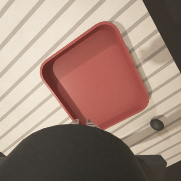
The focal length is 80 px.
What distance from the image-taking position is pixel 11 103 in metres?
0.33

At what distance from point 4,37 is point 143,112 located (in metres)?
0.57

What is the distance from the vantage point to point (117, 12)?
250 mm

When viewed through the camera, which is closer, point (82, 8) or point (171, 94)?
point (82, 8)

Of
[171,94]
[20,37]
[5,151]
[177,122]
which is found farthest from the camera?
[5,151]

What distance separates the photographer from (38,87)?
310 millimetres

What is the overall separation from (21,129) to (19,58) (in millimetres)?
292

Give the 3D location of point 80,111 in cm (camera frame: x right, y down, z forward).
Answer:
(-4.0, 8.5, 33.0)

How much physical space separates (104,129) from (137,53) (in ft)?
0.97

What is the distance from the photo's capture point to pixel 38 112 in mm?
335

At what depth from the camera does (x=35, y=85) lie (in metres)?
0.31

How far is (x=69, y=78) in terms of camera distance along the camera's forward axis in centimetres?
29.8

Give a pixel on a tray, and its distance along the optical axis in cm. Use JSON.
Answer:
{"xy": [96, 77], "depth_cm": 29.6}

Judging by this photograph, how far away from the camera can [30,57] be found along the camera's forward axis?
28.5cm

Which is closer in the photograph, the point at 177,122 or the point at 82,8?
the point at 82,8

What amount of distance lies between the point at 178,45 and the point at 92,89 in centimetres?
136.3

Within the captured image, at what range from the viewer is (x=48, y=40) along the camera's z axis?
10.66 inches

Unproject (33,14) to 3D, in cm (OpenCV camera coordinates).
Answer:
(-17.6, -23.5, 25.3)

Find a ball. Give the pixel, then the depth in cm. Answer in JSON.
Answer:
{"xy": [156, 124], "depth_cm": 30.3}
